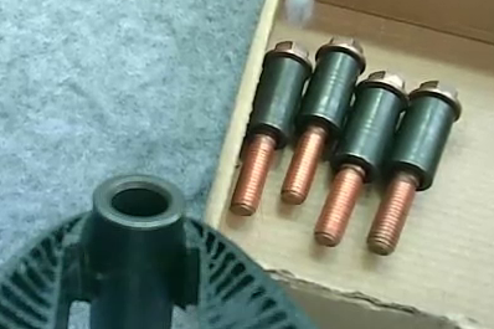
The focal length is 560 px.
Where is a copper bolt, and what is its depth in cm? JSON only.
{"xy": [260, 150], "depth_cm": 20.5}
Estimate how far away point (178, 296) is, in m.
0.12
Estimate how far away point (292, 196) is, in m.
0.20
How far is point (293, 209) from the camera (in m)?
0.21
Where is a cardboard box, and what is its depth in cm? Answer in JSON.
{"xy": [447, 10], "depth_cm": 24.7}
